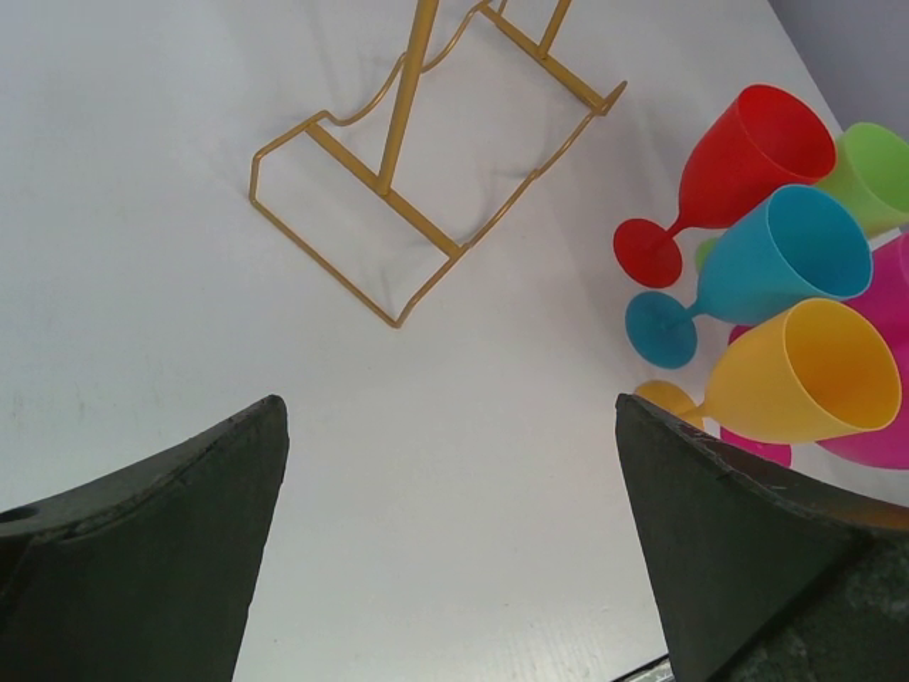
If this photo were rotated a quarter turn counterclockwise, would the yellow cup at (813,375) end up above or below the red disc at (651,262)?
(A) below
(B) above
B
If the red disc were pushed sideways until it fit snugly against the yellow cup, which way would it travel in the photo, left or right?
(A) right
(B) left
A
